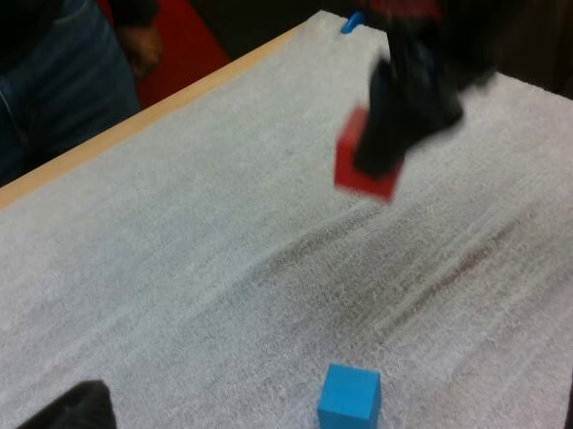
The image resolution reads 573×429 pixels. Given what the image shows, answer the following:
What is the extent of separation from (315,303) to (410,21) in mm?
294

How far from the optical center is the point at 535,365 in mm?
445

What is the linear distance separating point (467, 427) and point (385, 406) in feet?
0.197

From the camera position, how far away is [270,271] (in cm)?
55.1

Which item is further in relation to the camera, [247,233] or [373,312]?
[247,233]

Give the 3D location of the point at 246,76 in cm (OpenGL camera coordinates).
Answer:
(-5.1, 17.9, -78.3)

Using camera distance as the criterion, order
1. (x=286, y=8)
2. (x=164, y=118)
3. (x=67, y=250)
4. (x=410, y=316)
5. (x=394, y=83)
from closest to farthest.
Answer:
(x=394, y=83) < (x=410, y=316) < (x=67, y=250) < (x=164, y=118) < (x=286, y=8)

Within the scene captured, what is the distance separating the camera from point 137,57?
37.27 inches

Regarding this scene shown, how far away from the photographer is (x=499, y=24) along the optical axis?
0.271 m

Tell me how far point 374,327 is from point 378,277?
0.174 feet

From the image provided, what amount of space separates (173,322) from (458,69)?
346mm

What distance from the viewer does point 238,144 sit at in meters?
0.690

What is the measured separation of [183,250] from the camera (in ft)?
1.925

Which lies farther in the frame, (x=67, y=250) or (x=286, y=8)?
(x=286, y=8)

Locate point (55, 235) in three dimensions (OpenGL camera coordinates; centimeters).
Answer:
(-24.0, -2.3, -63.1)

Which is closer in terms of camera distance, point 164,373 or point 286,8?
point 164,373

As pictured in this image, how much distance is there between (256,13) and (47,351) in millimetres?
980

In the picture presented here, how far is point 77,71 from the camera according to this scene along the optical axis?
79.4 centimetres

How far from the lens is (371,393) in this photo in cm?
41.3

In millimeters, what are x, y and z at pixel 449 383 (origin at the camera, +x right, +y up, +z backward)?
(123, -128, -446)

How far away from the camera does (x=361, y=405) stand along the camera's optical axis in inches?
16.09

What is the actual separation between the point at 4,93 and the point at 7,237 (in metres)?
0.207

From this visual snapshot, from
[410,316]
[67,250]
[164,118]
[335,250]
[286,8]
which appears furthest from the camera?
[286,8]
